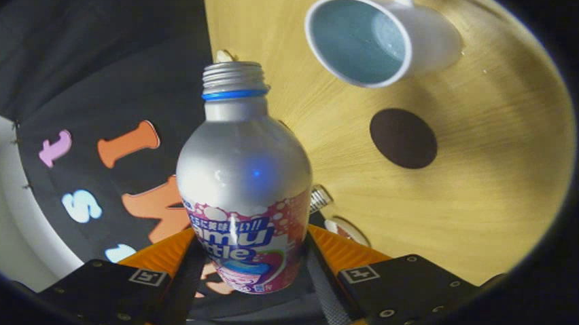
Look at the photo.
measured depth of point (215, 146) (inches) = 3.2
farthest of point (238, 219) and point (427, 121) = point (427, 121)
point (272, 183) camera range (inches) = 3.3
